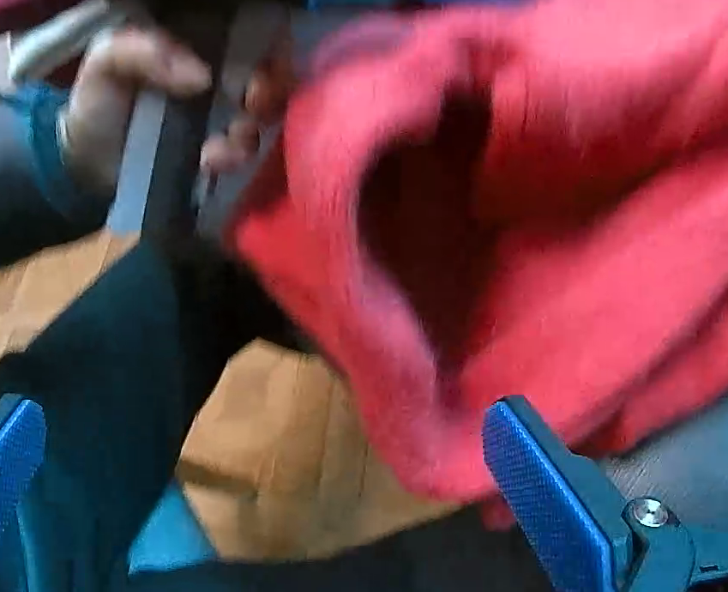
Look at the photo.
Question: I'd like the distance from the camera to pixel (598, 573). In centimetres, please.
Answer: 6.8 centimetres

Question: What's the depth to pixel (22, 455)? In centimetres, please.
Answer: 9.5 centimetres

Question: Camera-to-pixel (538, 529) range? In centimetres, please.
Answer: 9.4 centimetres

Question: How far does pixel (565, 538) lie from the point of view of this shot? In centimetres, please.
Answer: 8.2 centimetres

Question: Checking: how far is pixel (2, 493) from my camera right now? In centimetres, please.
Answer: 8.3 centimetres

